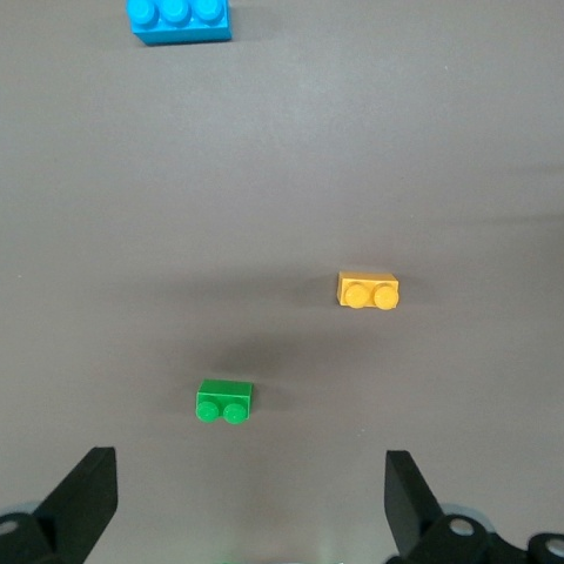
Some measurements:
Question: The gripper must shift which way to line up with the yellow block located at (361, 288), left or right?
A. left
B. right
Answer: B

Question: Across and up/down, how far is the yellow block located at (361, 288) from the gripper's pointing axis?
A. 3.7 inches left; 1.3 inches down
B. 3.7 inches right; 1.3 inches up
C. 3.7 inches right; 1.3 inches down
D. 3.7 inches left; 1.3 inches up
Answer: B

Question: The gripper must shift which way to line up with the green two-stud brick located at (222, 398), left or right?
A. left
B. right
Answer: A

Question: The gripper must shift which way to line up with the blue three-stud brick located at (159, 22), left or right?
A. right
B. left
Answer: B

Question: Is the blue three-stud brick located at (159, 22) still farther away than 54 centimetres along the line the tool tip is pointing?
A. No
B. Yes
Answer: A

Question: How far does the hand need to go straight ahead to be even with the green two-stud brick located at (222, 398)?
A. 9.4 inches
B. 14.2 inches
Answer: B

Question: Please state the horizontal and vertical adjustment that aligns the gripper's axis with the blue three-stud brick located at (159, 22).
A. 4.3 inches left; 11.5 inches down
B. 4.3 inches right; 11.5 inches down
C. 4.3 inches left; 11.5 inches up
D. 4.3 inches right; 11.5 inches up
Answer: C

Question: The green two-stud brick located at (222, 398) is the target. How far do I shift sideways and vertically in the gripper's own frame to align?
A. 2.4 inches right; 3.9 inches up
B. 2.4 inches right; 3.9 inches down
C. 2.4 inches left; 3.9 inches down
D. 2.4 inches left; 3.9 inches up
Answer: C

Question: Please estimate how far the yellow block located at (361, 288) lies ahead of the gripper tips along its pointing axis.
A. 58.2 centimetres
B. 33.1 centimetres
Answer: B

